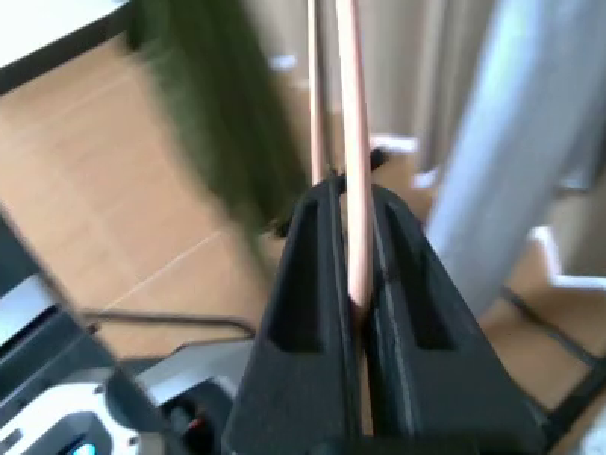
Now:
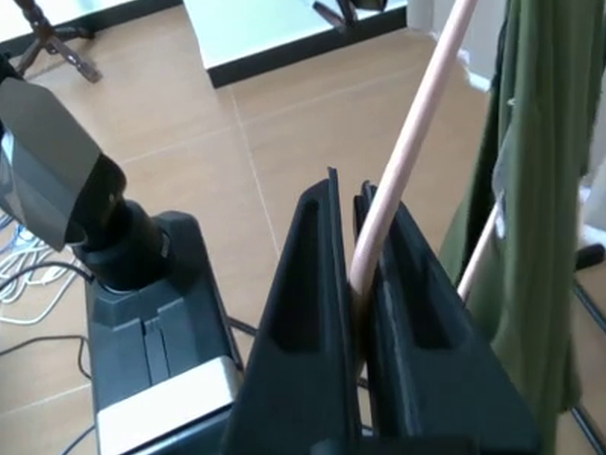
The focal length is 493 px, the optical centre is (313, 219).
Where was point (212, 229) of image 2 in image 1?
[27, 239]
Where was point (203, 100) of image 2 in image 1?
out of view
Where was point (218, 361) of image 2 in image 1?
[31, 280]
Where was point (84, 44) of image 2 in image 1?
out of view
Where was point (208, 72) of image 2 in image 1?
out of view
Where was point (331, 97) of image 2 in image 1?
[118, 82]
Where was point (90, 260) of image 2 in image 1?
out of view
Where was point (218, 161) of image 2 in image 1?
[15, 172]
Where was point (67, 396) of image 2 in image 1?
out of view
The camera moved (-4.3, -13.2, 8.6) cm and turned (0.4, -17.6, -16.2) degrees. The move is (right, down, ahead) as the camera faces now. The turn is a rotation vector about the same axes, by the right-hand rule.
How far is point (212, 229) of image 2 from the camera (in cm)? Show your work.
In image 1: (27, 239)
Lens distortion: small
Corrected for the turn = (27, 239) rotated by (-0.4, 17.6, 16.2) degrees = (206, 188)
Disparity in y = 188 - 229 = -41 px
Pixels from centre = 188 - 219 = -31 px
Depth = (focal length · move down - pixels from centre · move ahead) / disparity = (493 · (-13.2) - (-31) · 8.6) / (-41) = (-6507.6 - (-266.6)) / (-41) = -6241 / (-41) = 152.2 cm
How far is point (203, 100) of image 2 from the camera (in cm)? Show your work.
In image 1: out of view, so can't triangulate
Estimated depth ≈ 191.0 cm
